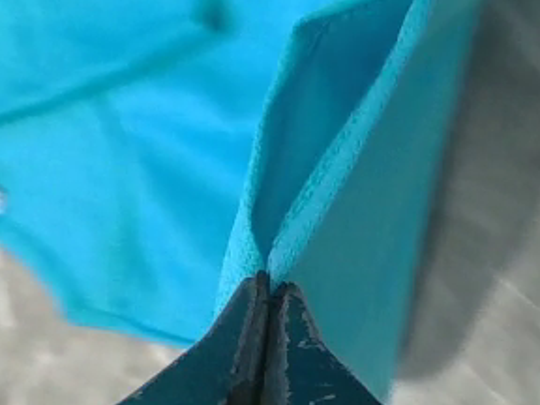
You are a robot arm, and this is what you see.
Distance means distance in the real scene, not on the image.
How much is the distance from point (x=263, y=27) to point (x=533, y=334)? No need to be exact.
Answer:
Measured in 3D, the distance from point (x=263, y=27) to point (x=533, y=334) is 6 inches.
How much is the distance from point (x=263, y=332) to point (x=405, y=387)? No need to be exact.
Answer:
Measured in 3D, the distance from point (x=263, y=332) to point (x=405, y=387) is 7 inches.
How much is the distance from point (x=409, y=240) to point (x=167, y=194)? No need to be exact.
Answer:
Measured in 3D, the distance from point (x=409, y=240) to point (x=167, y=194) is 4 inches.
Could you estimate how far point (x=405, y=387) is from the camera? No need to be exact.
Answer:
Measured from the camera, point (x=405, y=387) is 11 inches away.
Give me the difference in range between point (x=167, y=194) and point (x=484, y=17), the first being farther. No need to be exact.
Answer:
The distance from the camera to point (x=167, y=194) exceeds that to point (x=484, y=17) by 2 inches.
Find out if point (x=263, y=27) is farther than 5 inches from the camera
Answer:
yes
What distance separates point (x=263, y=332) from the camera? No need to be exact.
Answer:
Along the camera's viewing axis, point (x=263, y=332) is 4 inches out.
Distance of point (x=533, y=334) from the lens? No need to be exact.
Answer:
In this image, the depth of point (x=533, y=334) is roughly 10 inches.
